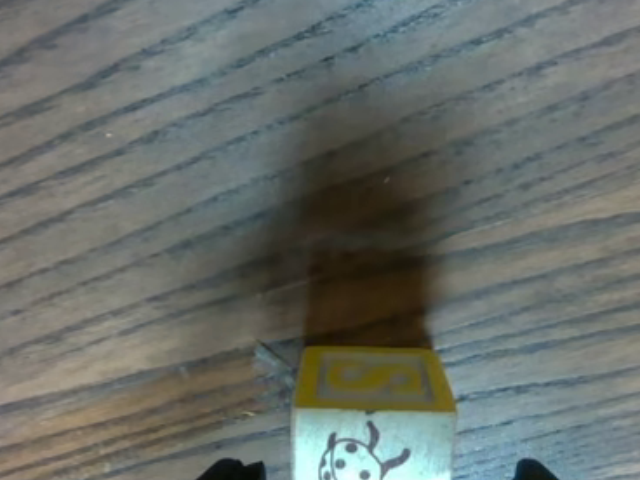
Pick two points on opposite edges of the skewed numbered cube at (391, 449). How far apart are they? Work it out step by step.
Actual size ≈ 2.9 cm
Edges: (293, 449), (453, 449)
Size in the image = 453 − 293 = 160 px
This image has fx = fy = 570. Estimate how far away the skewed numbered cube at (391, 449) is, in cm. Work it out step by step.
Distance = focal length × actual size ÷ size in the image = 570 × 2.9 ÷ 160 = 10.3 cm
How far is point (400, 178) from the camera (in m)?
0.119
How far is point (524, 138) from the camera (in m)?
0.117
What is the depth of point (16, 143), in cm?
11.6
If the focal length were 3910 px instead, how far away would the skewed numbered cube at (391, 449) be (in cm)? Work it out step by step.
Distance = focal length × actual size ÷ size in the image = 3910 × 2.9 ÷ 160 = 70.9 cm
